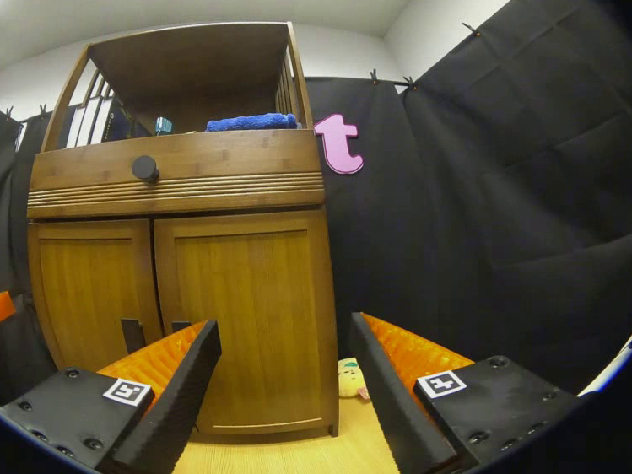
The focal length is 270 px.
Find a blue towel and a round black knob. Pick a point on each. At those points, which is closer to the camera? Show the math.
Blue towel: at (251, 123), depth ≈ 45.9 cm
Round black knob: at (146, 168), depth ≈ 35.5 cm
Depths: 35.5 < 45.9
Closer to the camera: round black knob
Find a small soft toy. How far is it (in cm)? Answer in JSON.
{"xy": [349, 379], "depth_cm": 59.1}
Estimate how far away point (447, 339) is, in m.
0.778
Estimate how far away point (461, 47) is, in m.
0.735
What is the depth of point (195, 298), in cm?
36.9
